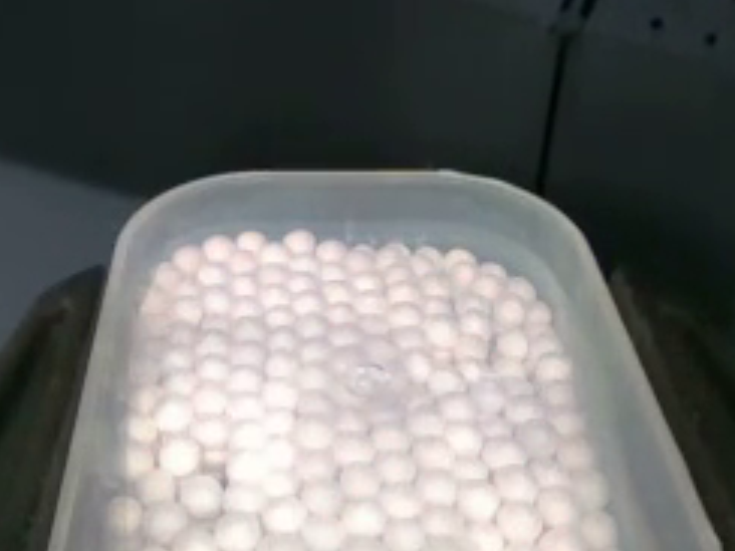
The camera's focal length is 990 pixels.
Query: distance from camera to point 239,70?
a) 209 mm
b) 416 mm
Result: b
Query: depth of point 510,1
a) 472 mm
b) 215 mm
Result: a
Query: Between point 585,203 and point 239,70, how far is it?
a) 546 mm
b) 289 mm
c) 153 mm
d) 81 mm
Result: c
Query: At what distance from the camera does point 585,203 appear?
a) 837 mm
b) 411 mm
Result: b
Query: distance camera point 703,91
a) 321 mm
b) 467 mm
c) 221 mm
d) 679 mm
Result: b
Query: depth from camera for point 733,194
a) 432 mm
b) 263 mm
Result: a
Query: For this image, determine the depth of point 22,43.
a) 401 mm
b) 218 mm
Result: a
